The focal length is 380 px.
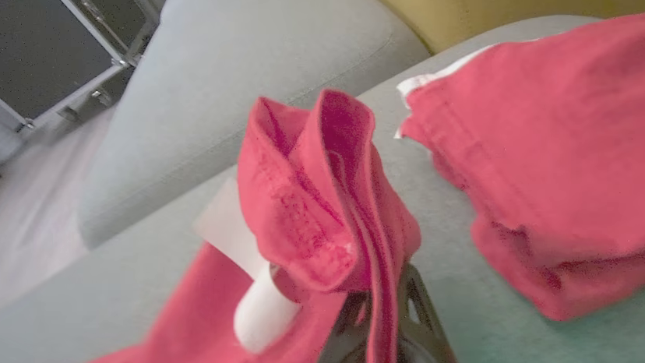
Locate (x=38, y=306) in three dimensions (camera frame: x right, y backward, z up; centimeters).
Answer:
(-24.0, -34.5, -10.7)

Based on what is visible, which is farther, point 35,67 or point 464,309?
point 35,67

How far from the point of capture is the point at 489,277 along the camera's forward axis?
0.156 metres

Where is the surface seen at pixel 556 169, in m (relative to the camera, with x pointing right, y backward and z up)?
(0.090, -0.140, 0.006)

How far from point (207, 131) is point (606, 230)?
487 millimetres

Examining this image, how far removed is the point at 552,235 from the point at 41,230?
1.959m

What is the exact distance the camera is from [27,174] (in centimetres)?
239.8

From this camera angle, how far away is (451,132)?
0.181m

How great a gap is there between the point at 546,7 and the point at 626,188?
0.390 m

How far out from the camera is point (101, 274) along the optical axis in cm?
32.8

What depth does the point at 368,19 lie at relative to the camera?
555mm

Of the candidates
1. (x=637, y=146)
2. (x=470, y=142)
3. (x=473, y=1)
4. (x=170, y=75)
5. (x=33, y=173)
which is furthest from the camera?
(x=33, y=173)

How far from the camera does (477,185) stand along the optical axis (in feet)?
0.508

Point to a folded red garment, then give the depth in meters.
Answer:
[632, 138], 0.136 meters

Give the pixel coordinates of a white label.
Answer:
(258,316)

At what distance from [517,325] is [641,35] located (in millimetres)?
146

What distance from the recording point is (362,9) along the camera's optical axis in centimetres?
58.3

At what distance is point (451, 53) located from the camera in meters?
0.355

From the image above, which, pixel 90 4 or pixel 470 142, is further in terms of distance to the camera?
pixel 90 4
